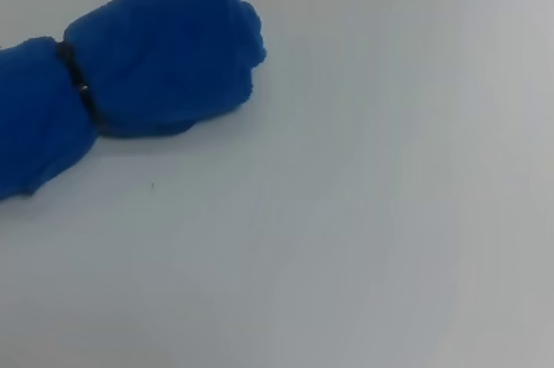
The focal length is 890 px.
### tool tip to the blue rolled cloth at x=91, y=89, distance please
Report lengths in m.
~0.290 metres

